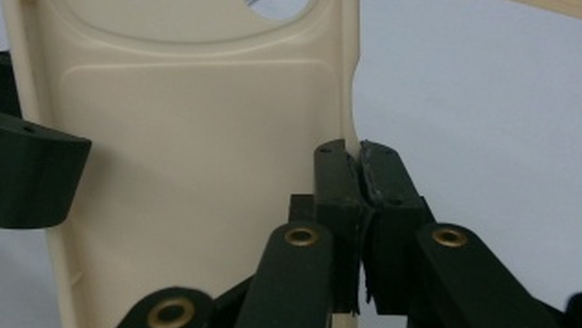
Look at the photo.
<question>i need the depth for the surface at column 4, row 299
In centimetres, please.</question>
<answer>21.6 cm</answer>
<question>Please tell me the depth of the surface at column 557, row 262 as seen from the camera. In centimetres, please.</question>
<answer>19.2 cm</answer>
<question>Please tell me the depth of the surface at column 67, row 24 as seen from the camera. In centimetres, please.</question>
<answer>9.0 cm</answer>
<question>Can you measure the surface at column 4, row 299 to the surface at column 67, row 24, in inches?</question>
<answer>7.4 in</answer>
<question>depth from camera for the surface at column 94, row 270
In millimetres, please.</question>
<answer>105 mm</answer>
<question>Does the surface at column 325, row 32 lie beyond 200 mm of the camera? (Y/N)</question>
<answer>N</answer>
